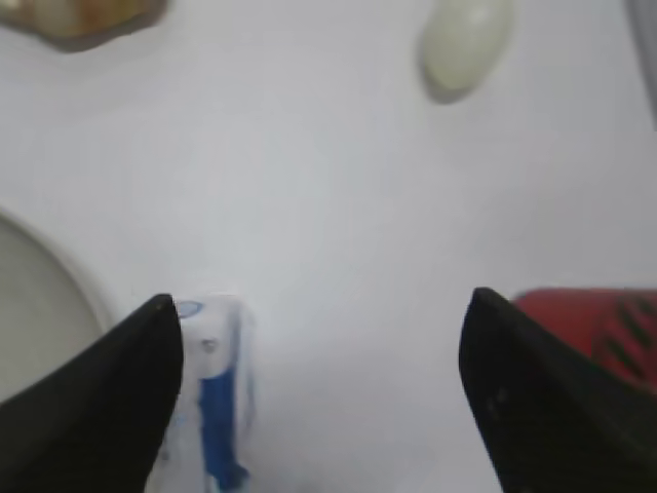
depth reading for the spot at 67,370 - 8.5 cm
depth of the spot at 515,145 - 27.8 cm
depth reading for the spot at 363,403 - 25.2 cm
